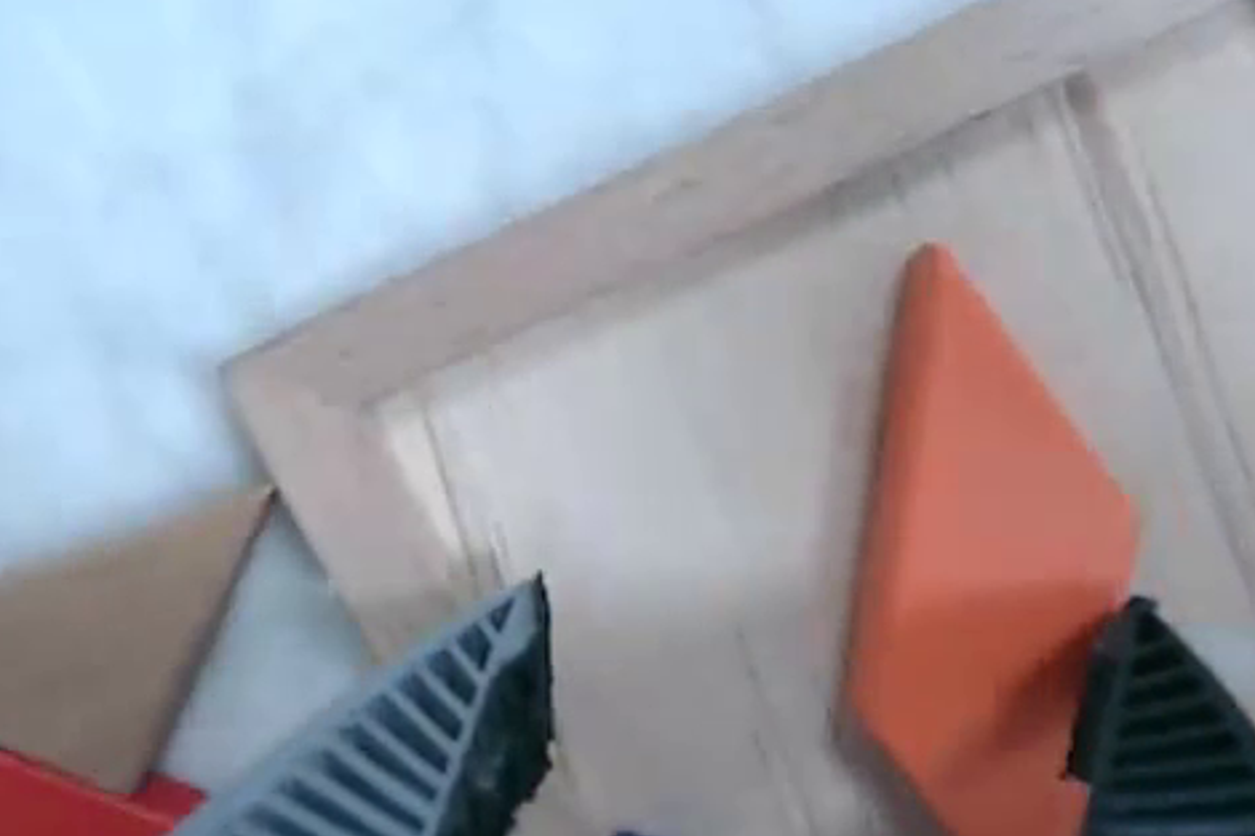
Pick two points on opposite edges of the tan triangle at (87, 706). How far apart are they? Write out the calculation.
Actual size ≈ 2.5 cm
Endpoints: (34, 564), (119, 791)
Size in pixels = sqrt((119 - 34)^2 + (791 - 564)^2) = 242 px
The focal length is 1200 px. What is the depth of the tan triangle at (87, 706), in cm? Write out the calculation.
Distance = focal length * actual size / size in pixels = 1200 * 2.5 / 242 = 12.4 cm
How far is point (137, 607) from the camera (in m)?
0.121
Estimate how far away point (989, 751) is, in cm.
13.0
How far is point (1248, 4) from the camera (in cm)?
12.1
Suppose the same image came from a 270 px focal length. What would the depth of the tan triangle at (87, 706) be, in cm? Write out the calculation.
Distance = focal length * actual size / size in pixels = 270 * 2.5 / 242 = 2.8 cm
